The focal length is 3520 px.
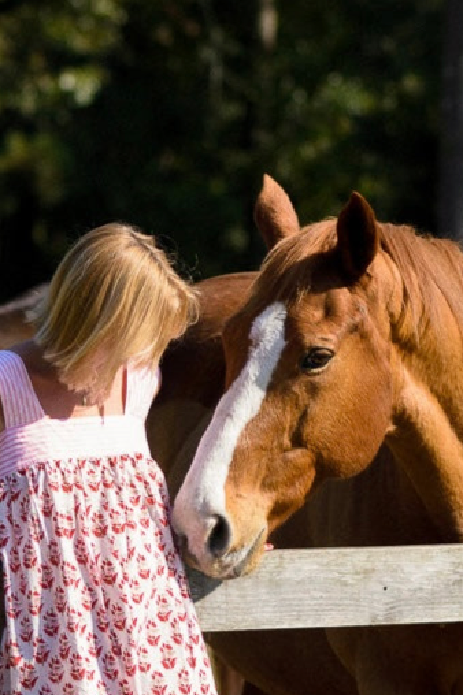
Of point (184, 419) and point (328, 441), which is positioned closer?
point (328, 441)

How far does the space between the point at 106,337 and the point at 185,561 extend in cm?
50

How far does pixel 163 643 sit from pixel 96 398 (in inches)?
21.7

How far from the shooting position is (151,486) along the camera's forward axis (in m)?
7.11

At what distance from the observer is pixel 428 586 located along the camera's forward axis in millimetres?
7732

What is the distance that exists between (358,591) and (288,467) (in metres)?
0.40

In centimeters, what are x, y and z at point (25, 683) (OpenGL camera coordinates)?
(-40, -65, -679)

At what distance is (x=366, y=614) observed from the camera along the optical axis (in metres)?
7.66

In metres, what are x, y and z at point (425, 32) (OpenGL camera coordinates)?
(3.04, 4.96, -55.57)

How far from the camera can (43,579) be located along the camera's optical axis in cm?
686

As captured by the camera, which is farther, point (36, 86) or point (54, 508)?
point (36, 86)

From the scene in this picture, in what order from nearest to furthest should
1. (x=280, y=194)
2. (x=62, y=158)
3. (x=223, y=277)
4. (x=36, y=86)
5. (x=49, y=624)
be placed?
1. (x=49, y=624)
2. (x=280, y=194)
3. (x=223, y=277)
4. (x=36, y=86)
5. (x=62, y=158)

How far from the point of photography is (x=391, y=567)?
7685 mm

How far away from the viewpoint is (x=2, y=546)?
694 cm

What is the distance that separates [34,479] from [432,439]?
146 cm

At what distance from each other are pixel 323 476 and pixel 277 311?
377 millimetres

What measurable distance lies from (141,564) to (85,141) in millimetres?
54610

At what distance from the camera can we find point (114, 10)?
1729 inches

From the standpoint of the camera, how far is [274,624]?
24.8 ft

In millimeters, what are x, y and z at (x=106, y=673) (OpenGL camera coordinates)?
(-244, -635, -6816)

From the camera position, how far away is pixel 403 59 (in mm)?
54416

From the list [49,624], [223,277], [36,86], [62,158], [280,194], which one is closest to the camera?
[49,624]

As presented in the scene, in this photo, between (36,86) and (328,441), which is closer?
(328,441)
